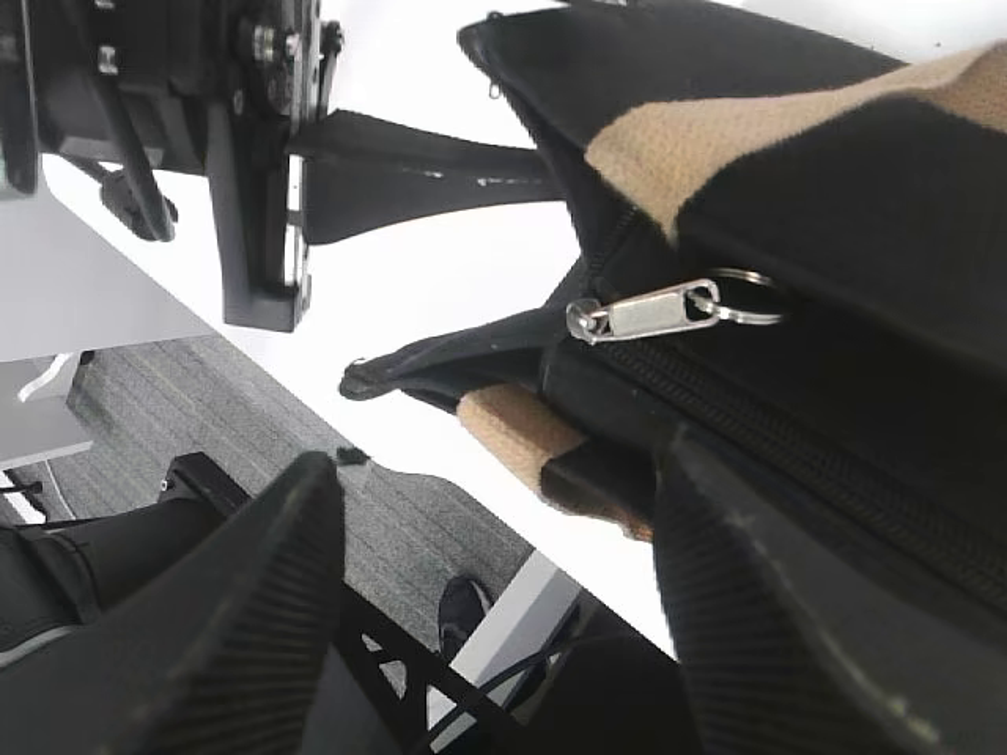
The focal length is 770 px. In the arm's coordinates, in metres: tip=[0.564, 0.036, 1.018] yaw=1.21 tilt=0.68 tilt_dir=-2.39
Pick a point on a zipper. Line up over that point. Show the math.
Zipper: at (757, 430)
Going straight down, the gripper lands at: (645, 436)
Error right in the image: about 0.023 m
Error up in the image: about 0.004 m
Image right, in the arm's axes = (cos(yaw), sin(yaw)) = (cos(1.21), sin(1.21)) = (0.353, 0.936)
Image up, in the arm's axes = (-sin(yaw), cos(yaw)) = (-0.936, 0.353)
Move = error right * image right + error up * image up = 0.023 * (0.353, 0.936) + 0.004 * (-0.936, 0.353) = (0.004, 0.023) m
New position = tip + move = (0.564, 0.036) + (0.004, 0.023) = (0.568, 0.059) m
Length of the move = sqrt(0.004^2 + 0.023^2) = 0.023 m
Lined up before the move (within 0.02 m)? 0.023 >= 0.02, so no
